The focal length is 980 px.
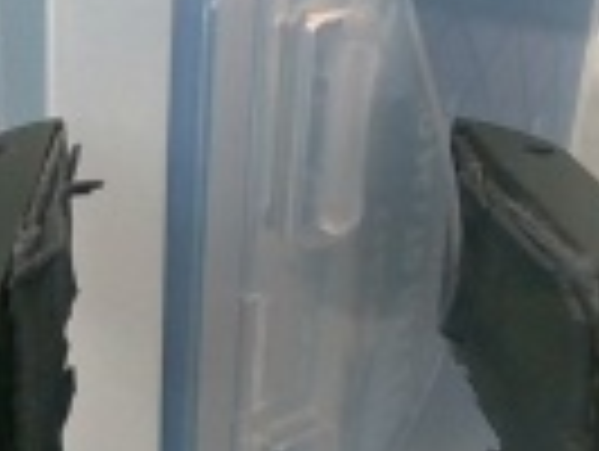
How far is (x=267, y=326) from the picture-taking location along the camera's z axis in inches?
3.71

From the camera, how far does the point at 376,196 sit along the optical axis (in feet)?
0.322

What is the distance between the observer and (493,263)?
0.307 feet

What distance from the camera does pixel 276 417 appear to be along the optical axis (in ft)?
0.324

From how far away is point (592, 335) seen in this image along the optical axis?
7.9 centimetres

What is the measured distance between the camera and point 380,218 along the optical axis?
3.91 inches

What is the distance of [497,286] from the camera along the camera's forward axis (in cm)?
9.3

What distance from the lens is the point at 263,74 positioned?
8.6 cm

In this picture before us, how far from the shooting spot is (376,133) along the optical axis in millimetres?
96
